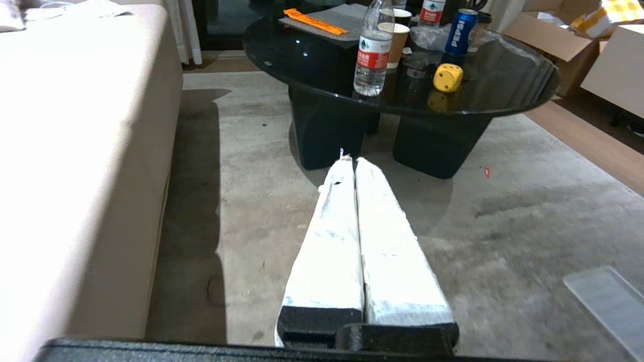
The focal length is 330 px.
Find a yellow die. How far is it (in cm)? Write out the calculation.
Pixel: (448, 76)
Opposite edges: (442, 91), (453, 64)
Apparent span = √((453 - 442)² + (91 - 64)²) = 29 px
Physical span ≈ 6.3 cm
Distance from the camera = focal length × physical span / apparent span = 330 × 6.3 / 29 = 71.7 cm
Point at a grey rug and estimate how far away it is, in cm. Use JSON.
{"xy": [533, 224], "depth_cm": 105.6}
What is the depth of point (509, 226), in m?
1.04
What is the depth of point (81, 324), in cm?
35.0
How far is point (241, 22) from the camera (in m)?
1.95
